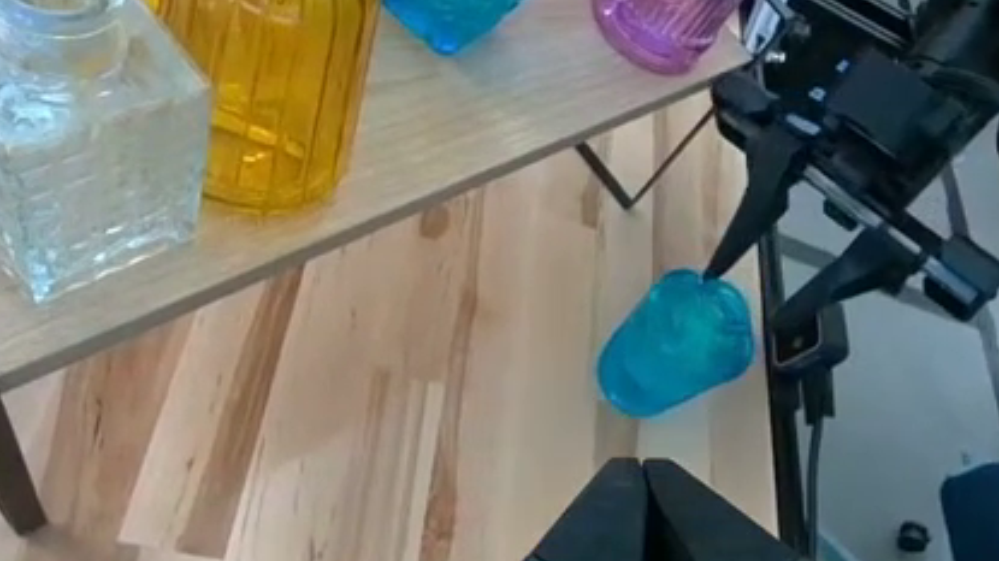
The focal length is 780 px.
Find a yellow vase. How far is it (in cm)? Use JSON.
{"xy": [270, 6], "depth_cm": 20.2}
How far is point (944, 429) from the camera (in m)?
2.08
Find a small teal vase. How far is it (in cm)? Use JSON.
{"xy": [677, 352], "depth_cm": 43.5}
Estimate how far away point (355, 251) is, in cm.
44.5
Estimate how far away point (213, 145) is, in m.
0.23
